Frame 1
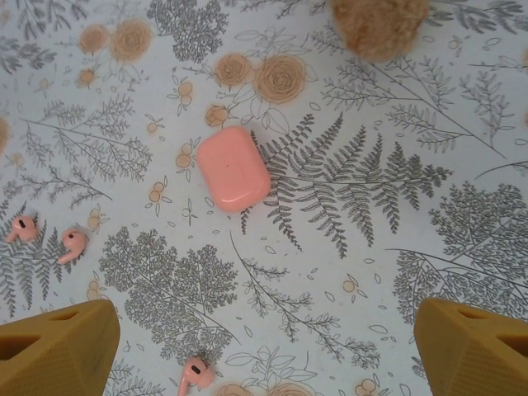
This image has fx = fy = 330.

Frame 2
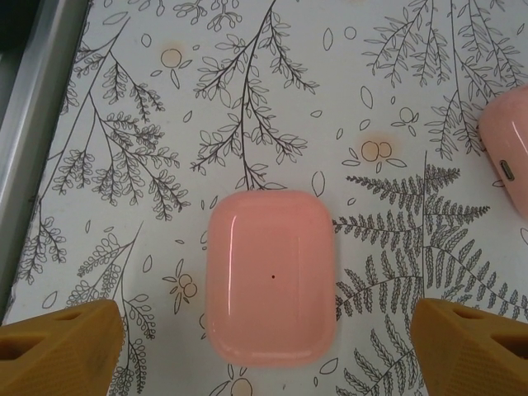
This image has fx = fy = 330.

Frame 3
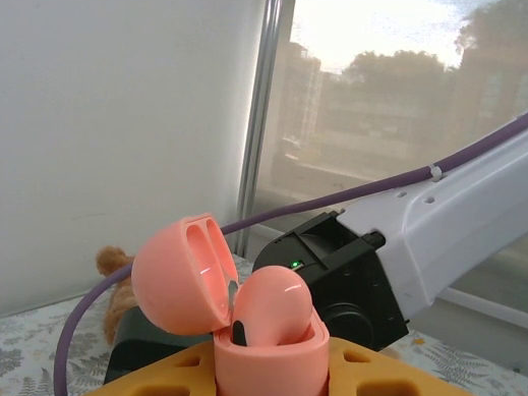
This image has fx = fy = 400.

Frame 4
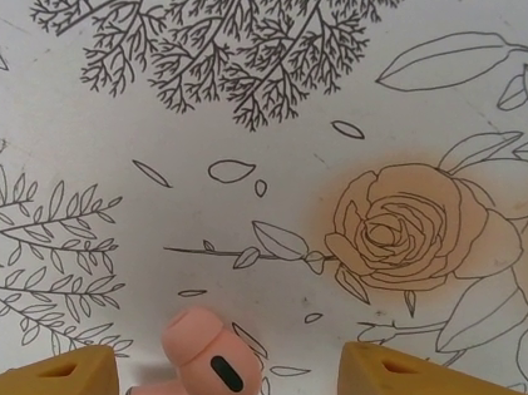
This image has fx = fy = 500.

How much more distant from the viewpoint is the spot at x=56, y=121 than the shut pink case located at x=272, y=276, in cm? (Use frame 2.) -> 2.4
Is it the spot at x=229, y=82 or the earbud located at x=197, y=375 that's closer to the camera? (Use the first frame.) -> earbud located at x=197, y=375
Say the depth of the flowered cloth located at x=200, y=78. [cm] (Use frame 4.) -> 8.6
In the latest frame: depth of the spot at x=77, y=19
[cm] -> 8.4
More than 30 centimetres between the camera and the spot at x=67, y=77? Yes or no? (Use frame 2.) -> No.
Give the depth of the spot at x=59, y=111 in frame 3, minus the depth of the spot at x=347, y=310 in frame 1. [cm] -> 43.7
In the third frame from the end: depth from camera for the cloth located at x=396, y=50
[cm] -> 14.8
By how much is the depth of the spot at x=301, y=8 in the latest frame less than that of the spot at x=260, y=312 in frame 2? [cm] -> 2.5
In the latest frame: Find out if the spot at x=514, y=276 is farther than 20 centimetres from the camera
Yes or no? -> No.
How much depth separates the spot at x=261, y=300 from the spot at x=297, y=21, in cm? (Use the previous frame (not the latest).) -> 88.2
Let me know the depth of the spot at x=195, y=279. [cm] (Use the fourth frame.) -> 10.1
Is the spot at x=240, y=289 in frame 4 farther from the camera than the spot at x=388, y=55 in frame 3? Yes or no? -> No.
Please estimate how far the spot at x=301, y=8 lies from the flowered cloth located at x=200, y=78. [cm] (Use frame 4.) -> 2.1
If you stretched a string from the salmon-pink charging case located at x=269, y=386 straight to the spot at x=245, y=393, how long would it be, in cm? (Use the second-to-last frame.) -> 0.6
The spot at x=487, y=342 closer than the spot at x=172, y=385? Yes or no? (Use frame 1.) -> Yes.
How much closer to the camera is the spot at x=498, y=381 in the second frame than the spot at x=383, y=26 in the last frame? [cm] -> 2.0
